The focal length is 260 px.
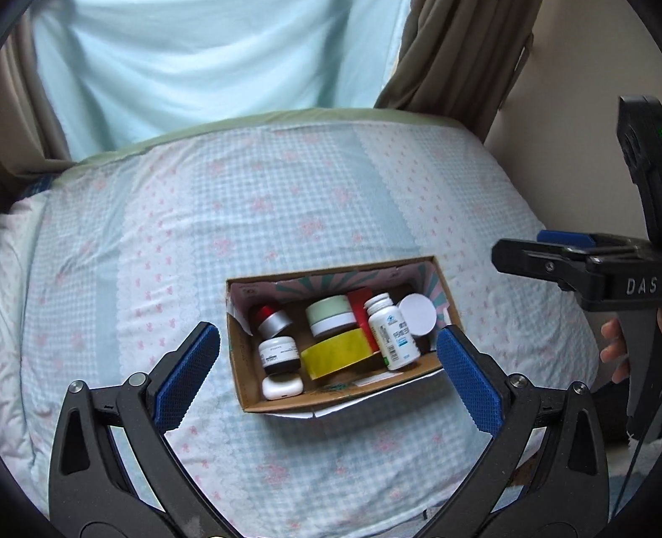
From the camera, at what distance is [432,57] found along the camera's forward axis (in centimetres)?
56.4

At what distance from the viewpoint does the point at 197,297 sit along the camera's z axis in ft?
1.31

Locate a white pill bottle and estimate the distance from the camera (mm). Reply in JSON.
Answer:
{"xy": [392, 333], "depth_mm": 340}

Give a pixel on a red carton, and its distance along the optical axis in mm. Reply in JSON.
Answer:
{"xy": [360, 301], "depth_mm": 403}

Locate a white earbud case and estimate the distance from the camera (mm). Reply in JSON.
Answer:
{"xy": [282, 387], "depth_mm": 333}

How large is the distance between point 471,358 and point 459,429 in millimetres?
402

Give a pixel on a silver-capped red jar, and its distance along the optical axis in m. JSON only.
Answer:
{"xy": [273, 323], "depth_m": 0.354}

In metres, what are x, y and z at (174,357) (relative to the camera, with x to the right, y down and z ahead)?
(-0.061, 0.036, 0.084)

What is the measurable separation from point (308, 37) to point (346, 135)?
420 millimetres

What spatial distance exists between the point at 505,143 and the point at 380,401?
1.04 meters

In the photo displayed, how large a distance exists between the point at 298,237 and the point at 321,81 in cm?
69.6

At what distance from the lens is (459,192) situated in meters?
0.60

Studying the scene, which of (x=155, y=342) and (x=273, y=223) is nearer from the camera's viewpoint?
(x=155, y=342)

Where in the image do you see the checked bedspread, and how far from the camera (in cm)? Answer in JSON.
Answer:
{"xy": [286, 213], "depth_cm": 49.5}

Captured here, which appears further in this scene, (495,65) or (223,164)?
(495,65)

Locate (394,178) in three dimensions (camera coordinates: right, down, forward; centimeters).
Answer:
(15.3, -21.6, 58.1)

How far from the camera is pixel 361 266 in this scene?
363mm

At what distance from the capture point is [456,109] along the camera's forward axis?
0.81 m

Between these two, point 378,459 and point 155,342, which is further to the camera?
point 155,342

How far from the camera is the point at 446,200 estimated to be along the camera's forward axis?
57.7 cm

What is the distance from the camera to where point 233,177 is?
0.52 metres

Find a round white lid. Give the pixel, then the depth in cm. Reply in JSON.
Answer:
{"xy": [417, 316], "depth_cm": 38.7}

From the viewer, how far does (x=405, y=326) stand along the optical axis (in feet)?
1.14
